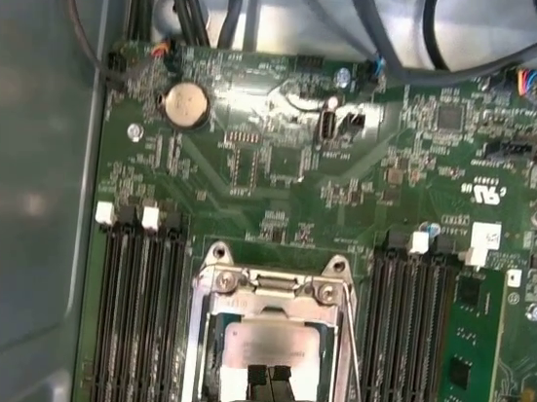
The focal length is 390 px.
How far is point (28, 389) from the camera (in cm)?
15.2
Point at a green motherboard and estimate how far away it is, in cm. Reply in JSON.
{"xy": [299, 161], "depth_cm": 18.1}
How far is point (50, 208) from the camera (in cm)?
15.3
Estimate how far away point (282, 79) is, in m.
0.181
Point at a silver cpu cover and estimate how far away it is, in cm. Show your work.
Location: (255, 315)
Opposite edges: (190, 327), (354, 344)
Size in the image = sqrt((354 - 190)^2 + (344 - 327)^2) = 165 px
True size ≈ 7.6 cm
Distance = focal length * true size / size in the image = 390 * 7.6 / 165 = 18.0 cm
